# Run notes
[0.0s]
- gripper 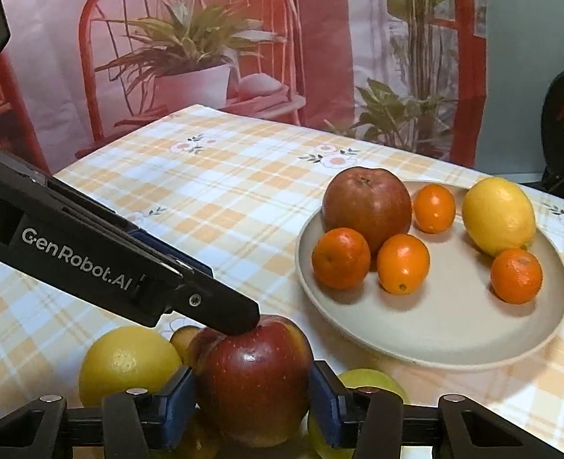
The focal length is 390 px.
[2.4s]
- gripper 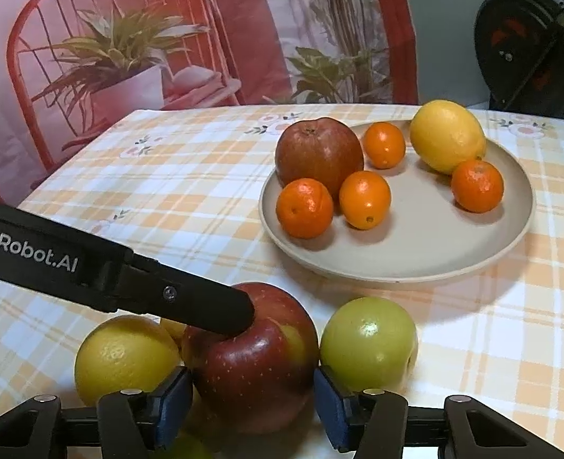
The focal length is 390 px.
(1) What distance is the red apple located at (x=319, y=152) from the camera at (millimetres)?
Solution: 269 mm
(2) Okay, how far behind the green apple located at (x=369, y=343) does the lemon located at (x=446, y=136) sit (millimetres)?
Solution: 128 mm
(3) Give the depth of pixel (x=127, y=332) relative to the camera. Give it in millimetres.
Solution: 179 mm
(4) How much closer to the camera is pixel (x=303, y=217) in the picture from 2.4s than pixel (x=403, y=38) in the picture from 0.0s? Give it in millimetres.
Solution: 517 mm
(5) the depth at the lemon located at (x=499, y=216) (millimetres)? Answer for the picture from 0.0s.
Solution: 250 mm
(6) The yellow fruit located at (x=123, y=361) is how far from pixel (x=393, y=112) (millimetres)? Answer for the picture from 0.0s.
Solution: 836 mm
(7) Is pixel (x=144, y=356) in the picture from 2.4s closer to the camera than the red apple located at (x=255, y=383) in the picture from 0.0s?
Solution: no
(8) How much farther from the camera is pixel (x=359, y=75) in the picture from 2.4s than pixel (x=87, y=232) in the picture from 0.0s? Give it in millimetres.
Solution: 810 mm
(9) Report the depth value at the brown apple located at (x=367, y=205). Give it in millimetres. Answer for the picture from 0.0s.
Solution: 260 mm
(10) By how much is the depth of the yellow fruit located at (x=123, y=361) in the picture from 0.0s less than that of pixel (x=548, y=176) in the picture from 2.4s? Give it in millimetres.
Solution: 107 mm
